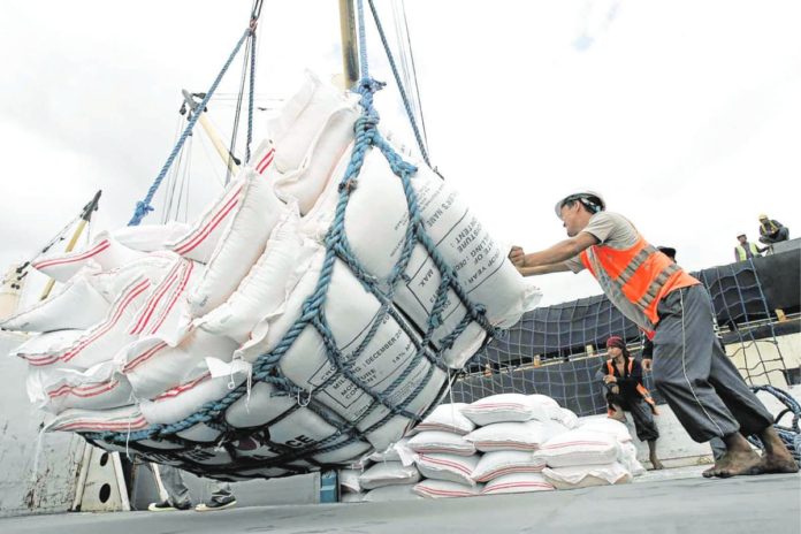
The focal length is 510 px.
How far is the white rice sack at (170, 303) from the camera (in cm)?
161.3
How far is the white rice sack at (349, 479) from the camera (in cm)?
380.3
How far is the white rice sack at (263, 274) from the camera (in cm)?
127.4
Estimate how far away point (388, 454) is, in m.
3.816
